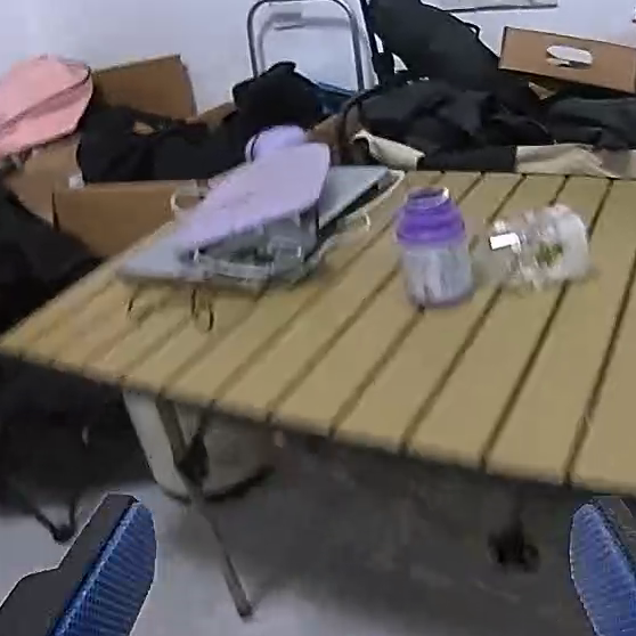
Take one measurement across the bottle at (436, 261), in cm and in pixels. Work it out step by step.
Physical size ~ 10.6 cm
Edge pixels: (421, 190), (446, 305)
Apparent size = sqrt((446 - 421)**2 + (305 - 190)**2) = 118 px
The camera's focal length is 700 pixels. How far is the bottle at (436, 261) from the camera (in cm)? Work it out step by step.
Distance from the camera = focal length * physical size / apparent size = 700 * 10.6 / 118 = 62.9 cm
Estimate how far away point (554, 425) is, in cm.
47.8
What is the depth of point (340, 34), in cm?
149.1
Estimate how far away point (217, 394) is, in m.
0.583
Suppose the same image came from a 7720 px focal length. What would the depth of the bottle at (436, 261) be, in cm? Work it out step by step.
Distance from the camera = focal length * physical size / apparent size = 7720 * 10.6 / 118 = 693.5 cm
